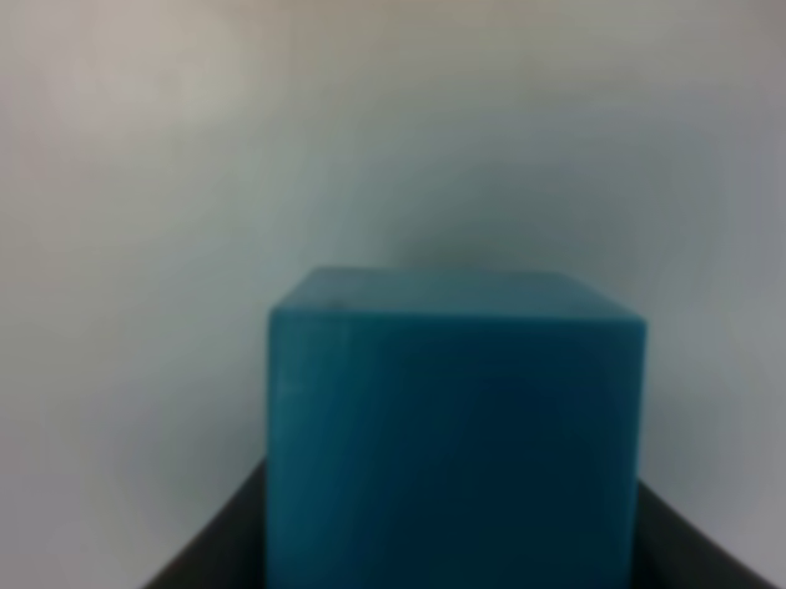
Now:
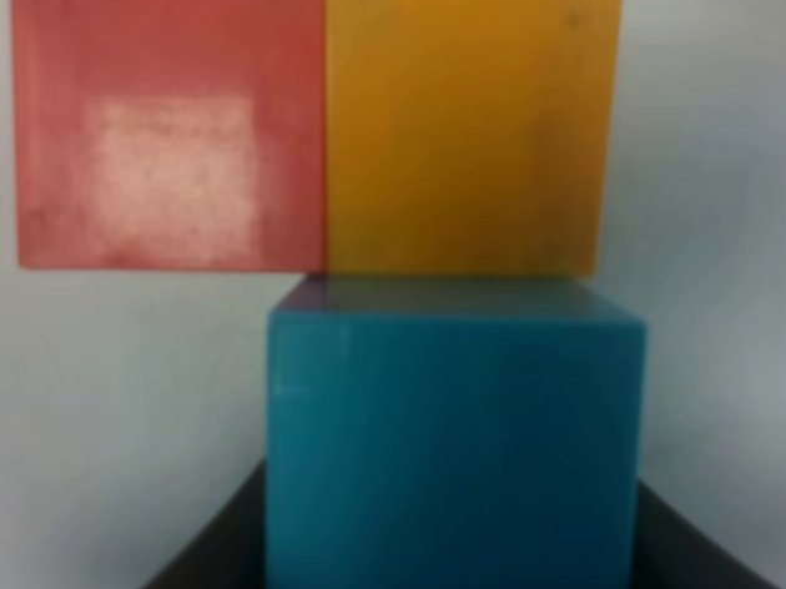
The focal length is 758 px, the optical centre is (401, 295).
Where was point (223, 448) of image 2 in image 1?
[306, 102]
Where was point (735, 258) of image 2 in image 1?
out of view
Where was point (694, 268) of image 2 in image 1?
out of view
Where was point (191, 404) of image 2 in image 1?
[278, 67]
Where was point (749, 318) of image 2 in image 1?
out of view
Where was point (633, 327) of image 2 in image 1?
on the gripper
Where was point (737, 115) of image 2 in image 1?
out of view
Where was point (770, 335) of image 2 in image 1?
out of view
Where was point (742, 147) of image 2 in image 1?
out of view
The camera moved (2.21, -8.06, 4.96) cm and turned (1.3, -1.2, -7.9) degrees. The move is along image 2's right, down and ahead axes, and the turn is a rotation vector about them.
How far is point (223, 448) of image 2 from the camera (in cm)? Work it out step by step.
Same point in image 1: (306, 102)
Lens distortion: small
Corrected for the turn = (306, 102) rotated by (-1.3, 1.2, 7.9) degrees = (349, 111)
Disparity in y = 111 − 448 = -337 px
Pixels from centre = 111 − 295 = -184 px
Depth = (focal length × move down − pixels from centre × move ahead) / disparity = (758 × (-8.06) − (-184) × 4.96) / (-337) = (-6109.48 − (-912.64)) / (-337) = -5196.84 / (-337) = 15.4 cm
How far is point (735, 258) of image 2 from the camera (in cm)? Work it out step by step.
Same point in image 1: out of view, so can't triangulate
Depth by eye ≈ 15.8 cm
